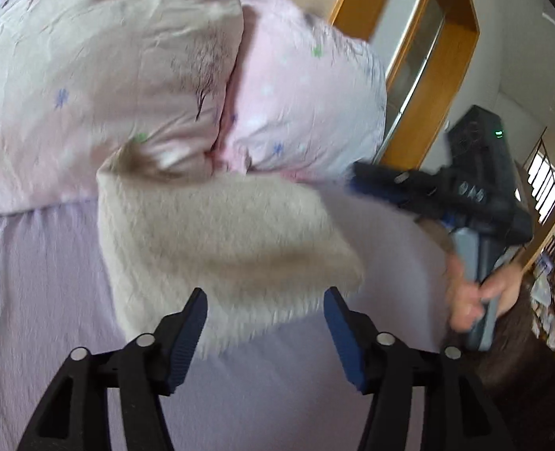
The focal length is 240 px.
viewer distance to the wooden-framed door at (426,66) (millimetres) = 1264
the point at (288,197) depth from viewpoint (millimetres) = 268
the point at (229,296) camera range (millimetres) = 154
camera range to the cream fuzzy knit garment at (220,248) (millimetres) = 184
